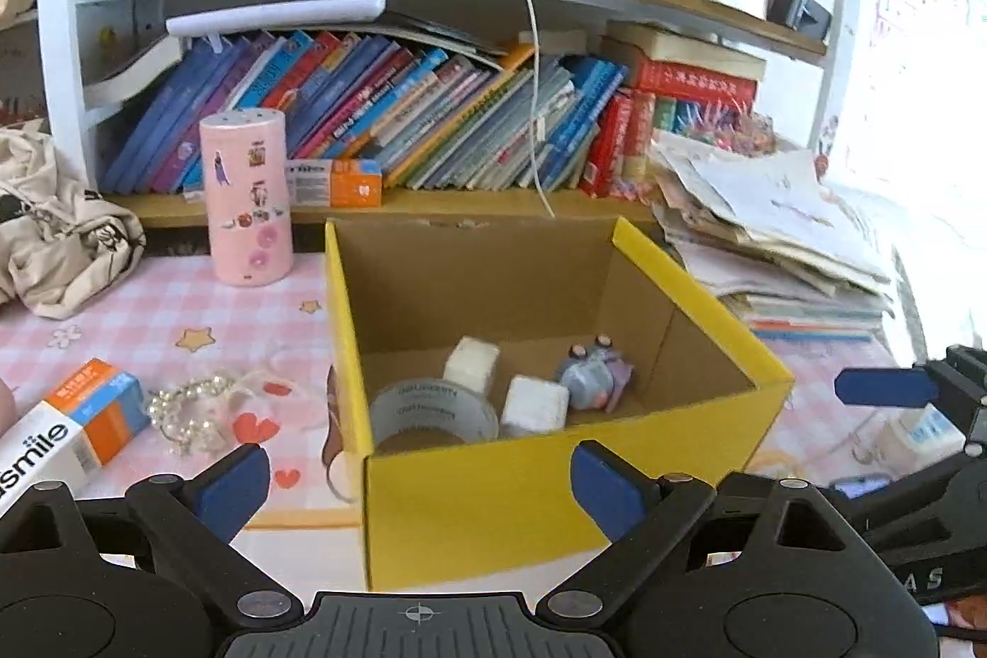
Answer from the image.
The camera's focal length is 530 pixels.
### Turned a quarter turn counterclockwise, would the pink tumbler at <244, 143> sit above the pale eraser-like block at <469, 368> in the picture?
No

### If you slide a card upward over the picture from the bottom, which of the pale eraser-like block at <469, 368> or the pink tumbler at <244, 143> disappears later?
The pink tumbler

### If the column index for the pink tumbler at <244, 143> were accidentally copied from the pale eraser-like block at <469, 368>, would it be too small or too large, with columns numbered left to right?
Too large

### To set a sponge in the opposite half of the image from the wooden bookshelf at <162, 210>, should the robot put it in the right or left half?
Right

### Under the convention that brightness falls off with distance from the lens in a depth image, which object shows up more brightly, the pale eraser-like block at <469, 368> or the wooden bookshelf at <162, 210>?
The pale eraser-like block

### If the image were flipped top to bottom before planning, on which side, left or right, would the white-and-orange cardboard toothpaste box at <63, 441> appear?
Left

